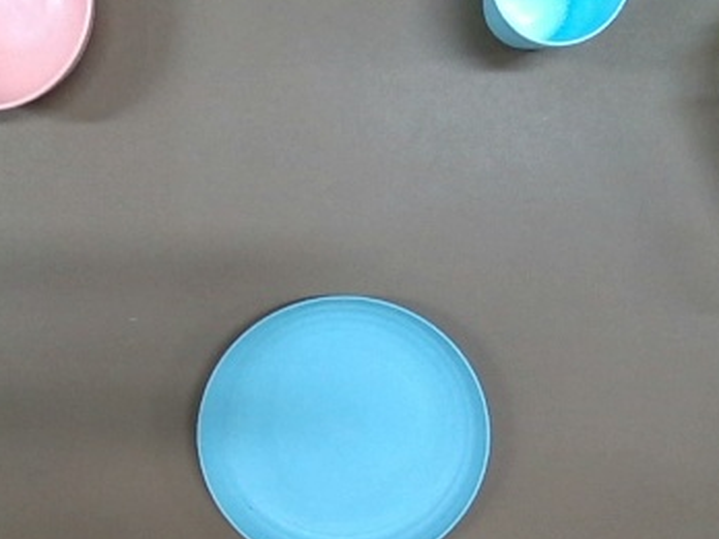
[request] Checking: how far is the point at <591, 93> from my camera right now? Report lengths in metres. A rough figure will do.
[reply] 0.55
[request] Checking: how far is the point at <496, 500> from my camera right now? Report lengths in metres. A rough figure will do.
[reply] 0.58
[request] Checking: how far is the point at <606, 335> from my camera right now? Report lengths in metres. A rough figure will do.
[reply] 0.57
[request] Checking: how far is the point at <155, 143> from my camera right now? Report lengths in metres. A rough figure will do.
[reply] 0.54
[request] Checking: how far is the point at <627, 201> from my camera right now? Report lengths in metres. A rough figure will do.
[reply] 0.55
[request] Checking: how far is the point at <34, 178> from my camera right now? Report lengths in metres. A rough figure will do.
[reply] 0.54
